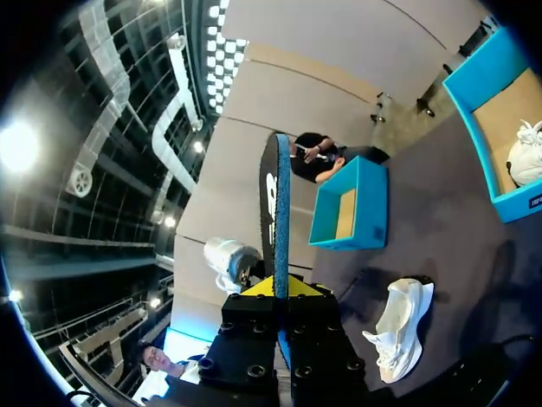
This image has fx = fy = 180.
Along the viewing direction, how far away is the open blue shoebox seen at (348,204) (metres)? 0.82
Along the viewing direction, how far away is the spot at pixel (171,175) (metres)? 5.29
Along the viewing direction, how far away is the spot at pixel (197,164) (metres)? 5.94
